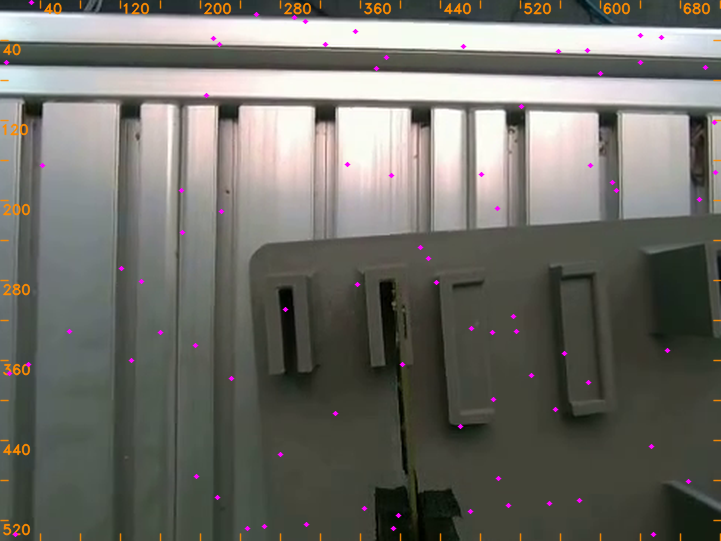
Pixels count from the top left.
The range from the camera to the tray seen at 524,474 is 227 millimetres.
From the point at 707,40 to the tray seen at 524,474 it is 199 millimetres.
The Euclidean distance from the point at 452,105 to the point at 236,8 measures 1001 millimetres.
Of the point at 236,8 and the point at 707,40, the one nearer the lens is the point at 707,40.
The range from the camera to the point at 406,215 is 242 millimetres.
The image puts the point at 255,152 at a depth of 243 millimetres.
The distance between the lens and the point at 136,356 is 237 millimetres.
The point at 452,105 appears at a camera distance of 246 millimetres.
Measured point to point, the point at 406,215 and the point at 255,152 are 68 millimetres apart.
